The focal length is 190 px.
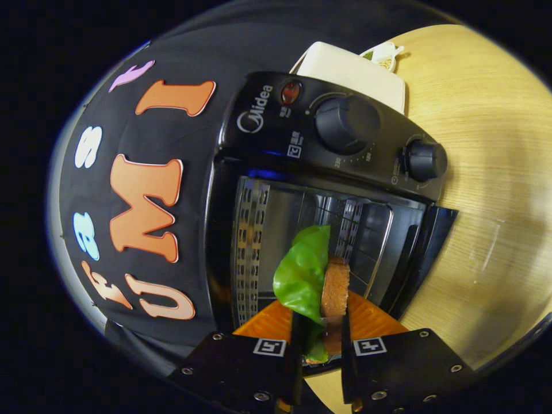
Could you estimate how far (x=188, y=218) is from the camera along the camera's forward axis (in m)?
0.529

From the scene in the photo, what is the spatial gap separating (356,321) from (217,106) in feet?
2.040

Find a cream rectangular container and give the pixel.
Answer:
(353, 72)

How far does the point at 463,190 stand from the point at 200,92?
26.81 inches

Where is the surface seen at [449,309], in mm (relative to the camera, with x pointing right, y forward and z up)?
(161, 95, -117)

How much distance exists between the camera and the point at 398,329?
0.061m

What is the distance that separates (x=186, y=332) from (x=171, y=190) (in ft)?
2.413

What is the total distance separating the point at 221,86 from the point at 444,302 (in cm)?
73.9

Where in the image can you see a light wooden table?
(497, 190)

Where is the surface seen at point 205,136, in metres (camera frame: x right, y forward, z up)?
(-0.216, 0.490, 0.232)

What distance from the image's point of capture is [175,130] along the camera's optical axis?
1.542ft

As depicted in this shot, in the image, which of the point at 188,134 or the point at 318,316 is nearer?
the point at 318,316

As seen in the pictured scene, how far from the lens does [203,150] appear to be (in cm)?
49.8

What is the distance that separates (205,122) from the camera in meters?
0.480

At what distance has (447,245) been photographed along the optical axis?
5.15 inches

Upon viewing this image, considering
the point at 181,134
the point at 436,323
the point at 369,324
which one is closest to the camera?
the point at 369,324

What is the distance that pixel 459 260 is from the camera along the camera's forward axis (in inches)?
4.28

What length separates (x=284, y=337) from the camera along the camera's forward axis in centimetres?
7.3

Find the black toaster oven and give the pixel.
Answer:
(267,115)

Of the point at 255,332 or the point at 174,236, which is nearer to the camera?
the point at 255,332
